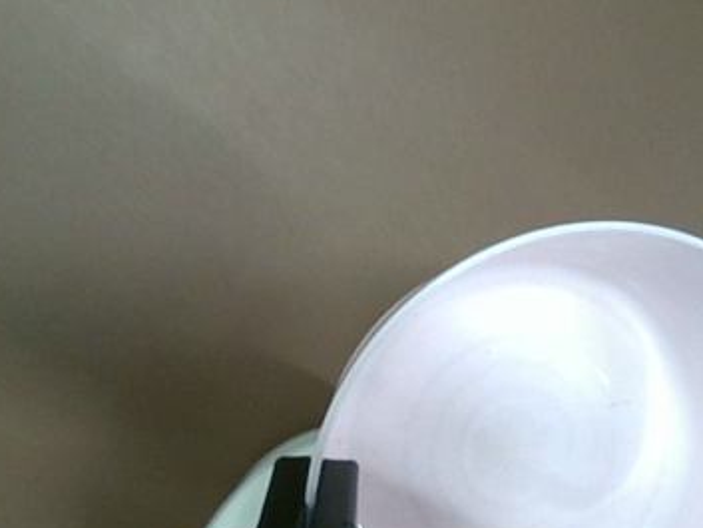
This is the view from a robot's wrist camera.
### i need the depth for the white bowl at pixel [241, 511]
Roughly 11.0 inches.

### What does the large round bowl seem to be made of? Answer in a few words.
Probably smooth plastic

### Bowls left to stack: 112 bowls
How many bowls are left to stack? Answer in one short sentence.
There are 112 bowls left to stack.

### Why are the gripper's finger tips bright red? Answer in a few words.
They're black, not red.

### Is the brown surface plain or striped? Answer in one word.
Plain

